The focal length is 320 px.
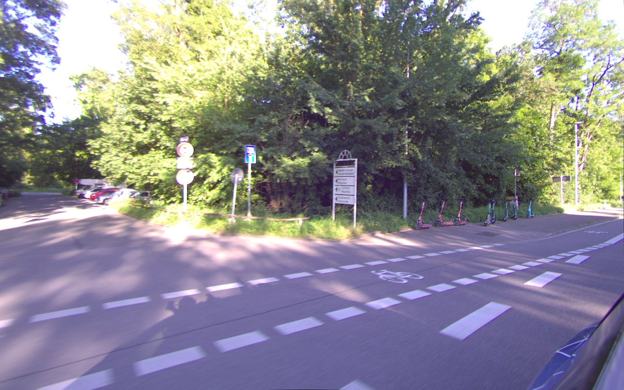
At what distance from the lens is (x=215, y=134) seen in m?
15.9

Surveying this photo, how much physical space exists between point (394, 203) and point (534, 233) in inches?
212

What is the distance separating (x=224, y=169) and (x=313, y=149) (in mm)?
3805

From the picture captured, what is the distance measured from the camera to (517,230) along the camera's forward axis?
12895mm

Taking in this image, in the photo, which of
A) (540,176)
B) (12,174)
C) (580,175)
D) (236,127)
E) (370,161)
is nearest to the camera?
(370,161)

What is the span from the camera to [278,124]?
14454mm

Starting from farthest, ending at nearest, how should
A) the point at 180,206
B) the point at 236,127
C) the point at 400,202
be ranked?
1. the point at 180,206
2. the point at 400,202
3. the point at 236,127

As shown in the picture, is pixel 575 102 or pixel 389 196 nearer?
pixel 389 196

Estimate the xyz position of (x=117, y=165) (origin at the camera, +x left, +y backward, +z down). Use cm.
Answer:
(1025, -1734, -134)

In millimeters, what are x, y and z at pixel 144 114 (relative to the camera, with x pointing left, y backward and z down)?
(9465, -18714, -4306)

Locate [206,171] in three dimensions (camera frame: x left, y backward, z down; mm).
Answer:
(4935, -15735, -945)

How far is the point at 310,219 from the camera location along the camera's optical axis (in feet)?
41.5

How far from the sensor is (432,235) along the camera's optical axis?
11.3m

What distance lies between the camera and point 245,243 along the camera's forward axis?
922cm

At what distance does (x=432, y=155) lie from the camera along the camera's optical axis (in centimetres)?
1458

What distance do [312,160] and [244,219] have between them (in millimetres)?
3253

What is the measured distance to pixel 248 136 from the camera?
47.4 feet

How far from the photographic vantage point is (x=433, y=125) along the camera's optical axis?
14057 millimetres

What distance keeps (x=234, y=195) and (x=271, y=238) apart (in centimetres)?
439

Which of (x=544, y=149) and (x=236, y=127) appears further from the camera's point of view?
(x=544, y=149)

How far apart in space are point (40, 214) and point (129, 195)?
7.97 meters

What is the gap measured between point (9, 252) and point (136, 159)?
9662 mm

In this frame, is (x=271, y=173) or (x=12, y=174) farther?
(x=12, y=174)
